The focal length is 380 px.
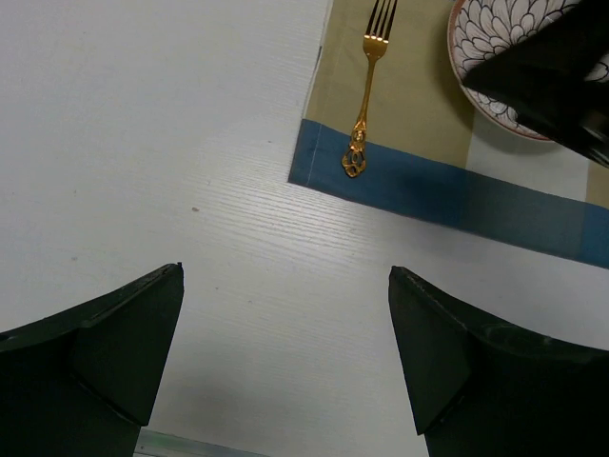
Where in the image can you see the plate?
[495,48]

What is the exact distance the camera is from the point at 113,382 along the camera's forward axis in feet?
0.32

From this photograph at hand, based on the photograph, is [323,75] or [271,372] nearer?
[271,372]

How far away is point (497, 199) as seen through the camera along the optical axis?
396mm

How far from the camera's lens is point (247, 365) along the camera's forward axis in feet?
1.16

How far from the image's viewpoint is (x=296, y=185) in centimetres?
38.0

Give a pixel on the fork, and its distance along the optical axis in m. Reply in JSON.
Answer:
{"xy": [366, 89], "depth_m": 0.396}

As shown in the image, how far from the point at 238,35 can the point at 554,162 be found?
0.37 metres

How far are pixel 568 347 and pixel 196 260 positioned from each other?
1.073ft

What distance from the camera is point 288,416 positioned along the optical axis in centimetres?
35.1

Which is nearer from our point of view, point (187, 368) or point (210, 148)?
point (187, 368)

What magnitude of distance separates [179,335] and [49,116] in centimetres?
25.0

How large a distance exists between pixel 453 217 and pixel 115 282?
1.126 feet

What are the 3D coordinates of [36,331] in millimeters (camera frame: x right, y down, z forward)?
(-57, 22, 81)

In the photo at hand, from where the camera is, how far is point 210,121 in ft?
1.25

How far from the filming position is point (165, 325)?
0.434 feet

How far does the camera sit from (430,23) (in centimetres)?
41.5

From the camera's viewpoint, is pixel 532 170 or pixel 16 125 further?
pixel 532 170

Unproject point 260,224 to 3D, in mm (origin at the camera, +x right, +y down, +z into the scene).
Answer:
(-37, -8, 371)
